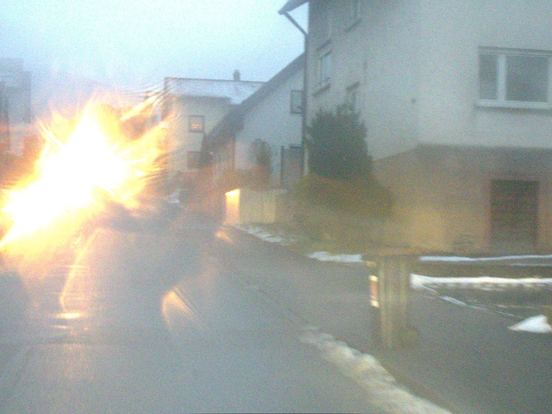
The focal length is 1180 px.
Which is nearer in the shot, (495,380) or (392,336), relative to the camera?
(495,380)

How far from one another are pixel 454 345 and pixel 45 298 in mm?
7069

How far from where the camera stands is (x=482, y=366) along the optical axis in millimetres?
10242

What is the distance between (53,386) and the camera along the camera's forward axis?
9.34 m

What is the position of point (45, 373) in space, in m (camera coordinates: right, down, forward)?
(-2.00, 1.43, 10.26)

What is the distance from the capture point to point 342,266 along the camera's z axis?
24.6 m

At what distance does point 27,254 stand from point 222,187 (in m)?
34.5

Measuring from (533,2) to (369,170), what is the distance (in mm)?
5368

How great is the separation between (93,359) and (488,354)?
144 inches

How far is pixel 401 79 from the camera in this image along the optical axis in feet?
94.5

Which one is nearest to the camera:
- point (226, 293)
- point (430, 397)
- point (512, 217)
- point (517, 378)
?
point (430, 397)

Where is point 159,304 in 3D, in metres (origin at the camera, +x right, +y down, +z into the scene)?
(-1.60, 1.34, 16.30)

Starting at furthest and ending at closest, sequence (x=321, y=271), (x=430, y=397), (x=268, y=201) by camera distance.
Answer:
(x=268, y=201), (x=321, y=271), (x=430, y=397)

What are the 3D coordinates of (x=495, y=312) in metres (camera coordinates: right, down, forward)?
(2.96, 1.42, 16.01)

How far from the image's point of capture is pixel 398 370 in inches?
398

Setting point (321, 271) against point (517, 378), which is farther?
point (321, 271)

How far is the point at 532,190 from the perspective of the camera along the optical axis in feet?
88.3

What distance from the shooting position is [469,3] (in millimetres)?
26699

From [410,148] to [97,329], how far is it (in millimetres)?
15847

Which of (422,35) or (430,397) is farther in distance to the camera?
(422,35)

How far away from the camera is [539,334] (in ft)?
41.2

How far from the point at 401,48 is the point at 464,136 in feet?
10.9

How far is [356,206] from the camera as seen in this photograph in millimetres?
26563
